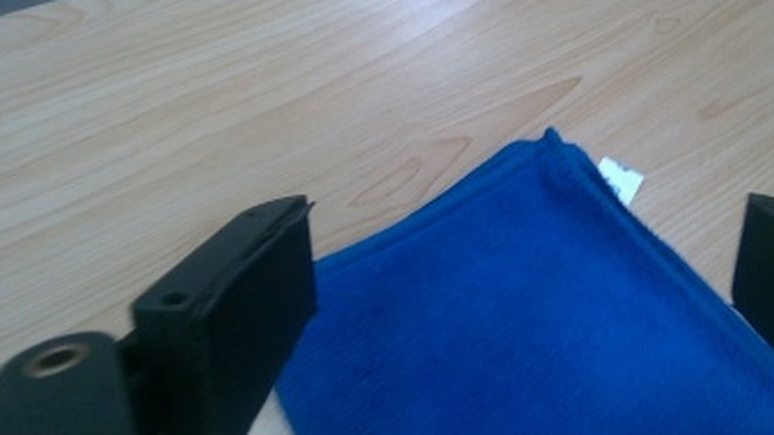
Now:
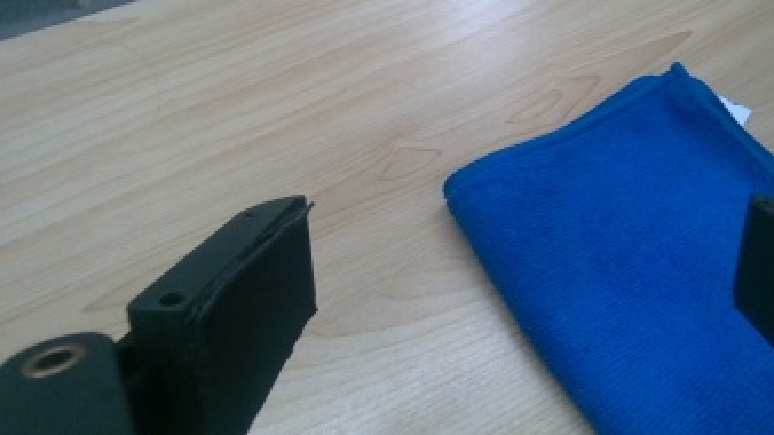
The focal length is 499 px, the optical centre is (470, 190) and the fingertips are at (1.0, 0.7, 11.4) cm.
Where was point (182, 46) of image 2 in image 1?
out of view
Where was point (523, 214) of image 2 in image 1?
[339, 350]
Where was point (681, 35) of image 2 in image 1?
[570, 81]
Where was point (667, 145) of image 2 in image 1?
[540, 231]
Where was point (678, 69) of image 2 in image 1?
[552, 137]
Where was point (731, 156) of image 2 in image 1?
[614, 243]
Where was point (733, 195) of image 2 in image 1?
[615, 294]
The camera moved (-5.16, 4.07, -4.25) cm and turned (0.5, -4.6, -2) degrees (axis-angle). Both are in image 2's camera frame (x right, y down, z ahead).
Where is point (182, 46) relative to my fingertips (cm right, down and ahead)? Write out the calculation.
Match in image 1: out of view, so can't triangulate
Depth by eye ~ 27.0 cm
Right of the camera ~ -15.8 cm
Down from the camera ~ -7.9 cm
From the fingertips = (right, down, depth) - fingertips = (-15.8, -7.9, 27.0) - (1.0, 0.7, 11.4) = (-16.8, -8.6, 15.6) cm
Between the fingers? no
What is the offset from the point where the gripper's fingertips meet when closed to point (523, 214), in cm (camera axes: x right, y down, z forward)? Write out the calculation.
Match in image 1: (339, 350)
Lens distortion: small
Without the rotation = (339, 350) rotated by (-0.5, 4.6, 2) degrees = (375, 348)
Shift in x = 375 - 523 = -148 px
Pixels from centre = 375 - 470 = -95 px
Depth = (focal length * move right - pixels from centre * move ahead) / shift = (499 * (-5.16) - (-95) * (-4.25)) / (-148) = (-2574.84 - 403.75) / (-148) = -2978.59 / (-148) = 20.1 cm
Right of the camera = (x - centre x) * depth / focal length = (523 - 470) * 20.1 / 499 = 2.1 cm
Down from the camera = (y - centre y) * depth / focal length = (214 - 190) * 20.1 / 499 = 1.0 cm
From the fingertips = (right, down, depth) - fingertips = (2.1, 1.0, 20.1) - (1.0, 0.7, 11.4) = (1.1, 0.3, 8.7) cm
Between the fingers? no
